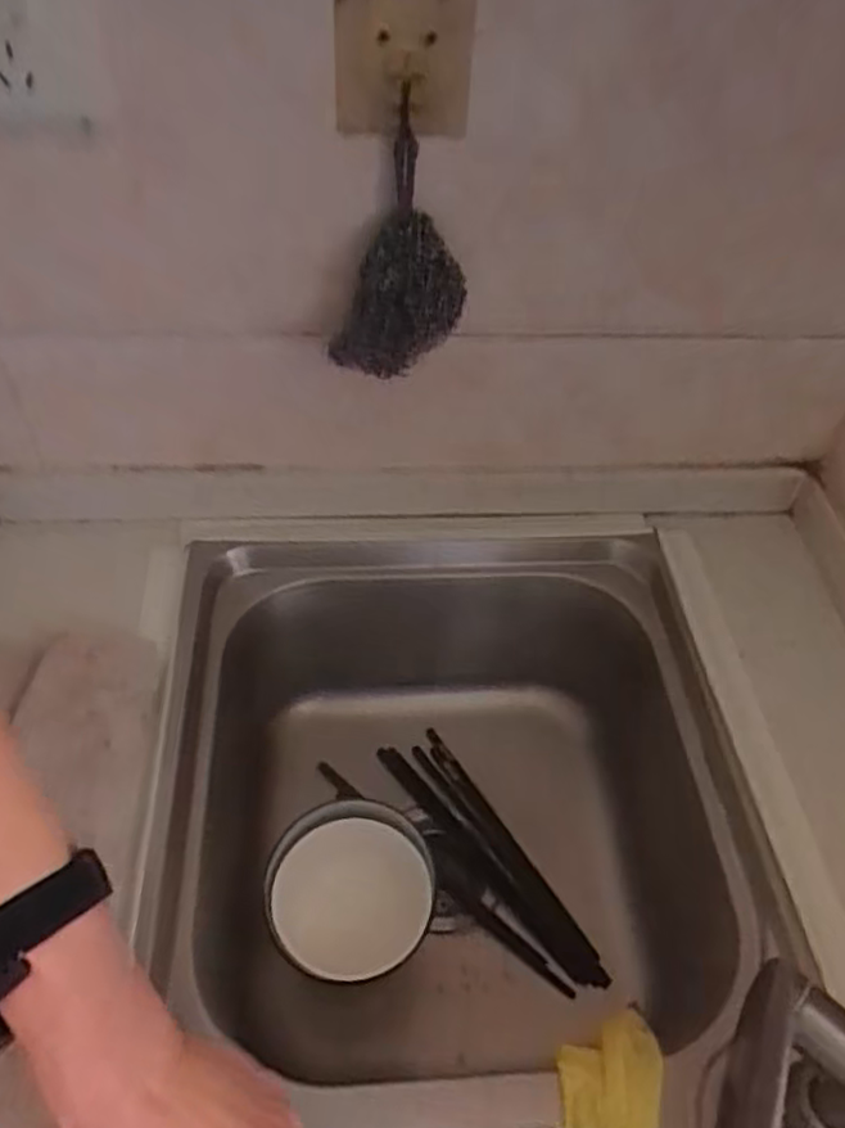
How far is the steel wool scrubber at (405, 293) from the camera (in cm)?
50.5
